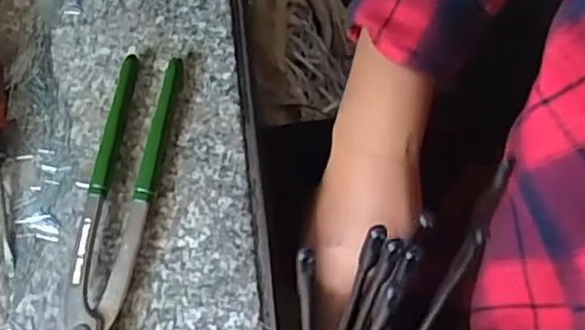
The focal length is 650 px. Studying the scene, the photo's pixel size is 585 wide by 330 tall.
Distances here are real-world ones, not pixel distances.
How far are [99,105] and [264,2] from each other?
1.802 ft

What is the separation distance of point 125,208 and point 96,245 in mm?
27

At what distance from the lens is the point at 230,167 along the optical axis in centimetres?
39.7

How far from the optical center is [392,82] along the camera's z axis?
1.260 ft

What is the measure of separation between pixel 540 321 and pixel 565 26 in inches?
5.74

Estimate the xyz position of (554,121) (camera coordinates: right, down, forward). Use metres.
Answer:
(0.103, -0.019, 0.271)

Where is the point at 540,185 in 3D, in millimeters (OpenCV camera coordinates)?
(101, 7, 286)

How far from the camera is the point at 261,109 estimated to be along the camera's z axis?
0.971 meters

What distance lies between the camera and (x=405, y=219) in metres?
0.379

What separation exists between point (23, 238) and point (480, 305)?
266 mm

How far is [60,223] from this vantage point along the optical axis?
39.6 centimetres

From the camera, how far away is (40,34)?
449 millimetres

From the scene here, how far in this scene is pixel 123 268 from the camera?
37.6 cm

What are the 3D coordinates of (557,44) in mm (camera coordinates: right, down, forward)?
(103, -49, 266)

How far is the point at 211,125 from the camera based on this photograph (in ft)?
1.345

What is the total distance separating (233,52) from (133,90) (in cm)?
7.1

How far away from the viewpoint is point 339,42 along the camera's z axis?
1013 millimetres

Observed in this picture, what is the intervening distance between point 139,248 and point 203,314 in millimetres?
54
